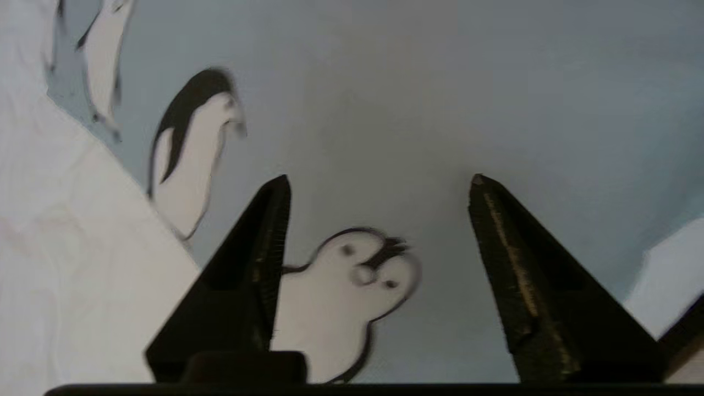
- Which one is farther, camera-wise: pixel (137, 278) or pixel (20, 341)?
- Pixel (20, 341) is further.
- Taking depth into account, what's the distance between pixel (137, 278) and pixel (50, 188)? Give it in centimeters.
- About 24 cm, straight-line.
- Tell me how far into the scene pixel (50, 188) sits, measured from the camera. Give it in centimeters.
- I'd estimate 53 cm.
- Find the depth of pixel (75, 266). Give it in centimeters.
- Maybe 48 cm.
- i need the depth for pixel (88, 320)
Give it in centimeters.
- 46 cm or so.
